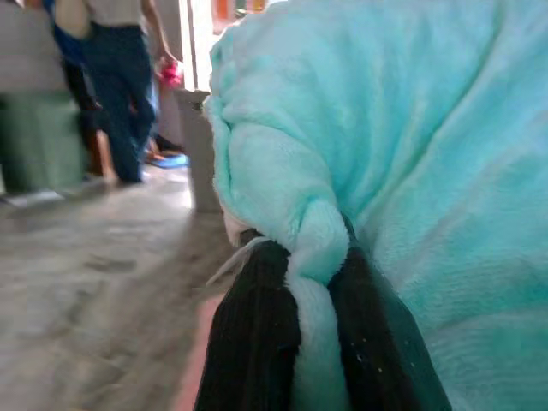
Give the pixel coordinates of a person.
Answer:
[120, 77]

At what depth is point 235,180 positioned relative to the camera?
0.295ft

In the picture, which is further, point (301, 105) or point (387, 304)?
point (301, 105)

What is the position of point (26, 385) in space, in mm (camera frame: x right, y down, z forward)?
(-520, 367, 716)

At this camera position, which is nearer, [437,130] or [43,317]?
[437,130]

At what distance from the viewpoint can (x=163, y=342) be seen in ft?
2.63

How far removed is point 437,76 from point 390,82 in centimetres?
1.5

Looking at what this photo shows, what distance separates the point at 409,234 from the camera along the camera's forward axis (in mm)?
87

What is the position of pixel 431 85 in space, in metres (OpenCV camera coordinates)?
(0.048, -0.038, 0.106)

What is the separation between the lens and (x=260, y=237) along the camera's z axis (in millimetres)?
79

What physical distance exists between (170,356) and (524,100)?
823mm

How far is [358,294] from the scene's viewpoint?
2.44 inches

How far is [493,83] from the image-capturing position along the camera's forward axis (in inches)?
3.95

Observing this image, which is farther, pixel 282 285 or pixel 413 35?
pixel 413 35

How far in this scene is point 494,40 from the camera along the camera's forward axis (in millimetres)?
107

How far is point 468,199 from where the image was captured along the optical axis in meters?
0.09

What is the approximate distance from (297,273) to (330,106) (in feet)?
0.20

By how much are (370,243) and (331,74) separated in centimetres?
5.4
